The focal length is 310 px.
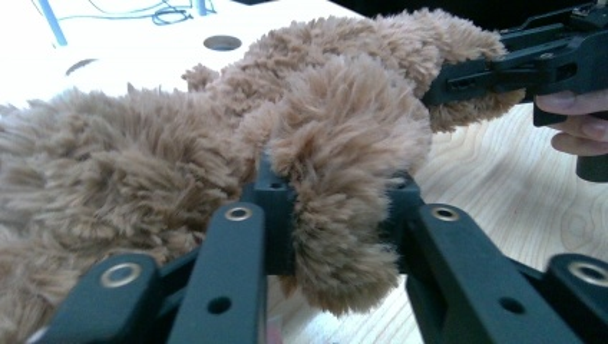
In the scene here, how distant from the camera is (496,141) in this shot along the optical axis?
12.28 inches

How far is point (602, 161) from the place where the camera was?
20.5cm

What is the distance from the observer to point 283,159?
8.9 centimetres

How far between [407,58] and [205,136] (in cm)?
12.2

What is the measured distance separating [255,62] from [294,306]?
136 millimetres

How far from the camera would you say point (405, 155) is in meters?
0.087

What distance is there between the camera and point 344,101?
9.6cm

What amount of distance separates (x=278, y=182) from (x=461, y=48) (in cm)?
15.7

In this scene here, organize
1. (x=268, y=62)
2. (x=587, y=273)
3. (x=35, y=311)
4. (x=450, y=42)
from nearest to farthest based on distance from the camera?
1. (x=587, y=273)
2. (x=35, y=311)
3. (x=268, y=62)
4. (x=450, y=42)

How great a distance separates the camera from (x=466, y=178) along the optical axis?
271mm

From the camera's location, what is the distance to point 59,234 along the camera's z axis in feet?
0.285

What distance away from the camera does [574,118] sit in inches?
7.59

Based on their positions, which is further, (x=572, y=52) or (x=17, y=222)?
(x=572, y=52)

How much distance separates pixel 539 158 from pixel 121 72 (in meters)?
0.436

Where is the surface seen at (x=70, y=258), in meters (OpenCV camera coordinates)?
(-0.066, 0.024, 0.087)

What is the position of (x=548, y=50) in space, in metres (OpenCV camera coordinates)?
(0.132, -0.065, 0.166)

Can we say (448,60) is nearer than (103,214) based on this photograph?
No

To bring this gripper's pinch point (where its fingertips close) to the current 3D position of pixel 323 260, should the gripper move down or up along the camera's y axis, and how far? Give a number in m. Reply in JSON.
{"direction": "down", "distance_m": 0.028}

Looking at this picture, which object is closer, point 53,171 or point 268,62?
point 53,171

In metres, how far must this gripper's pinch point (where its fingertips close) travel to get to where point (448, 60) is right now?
0.125

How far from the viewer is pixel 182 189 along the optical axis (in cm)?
9.9

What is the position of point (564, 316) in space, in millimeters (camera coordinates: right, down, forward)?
(47, 26, 55)

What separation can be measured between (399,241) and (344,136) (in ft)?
0.107

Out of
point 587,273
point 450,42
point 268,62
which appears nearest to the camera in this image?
point 587,273

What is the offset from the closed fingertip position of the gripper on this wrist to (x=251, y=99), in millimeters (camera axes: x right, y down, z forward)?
(-27, -26, 24)

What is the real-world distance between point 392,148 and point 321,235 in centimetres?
3.1

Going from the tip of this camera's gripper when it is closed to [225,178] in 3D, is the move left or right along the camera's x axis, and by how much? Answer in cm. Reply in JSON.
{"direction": "left", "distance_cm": 3.1}
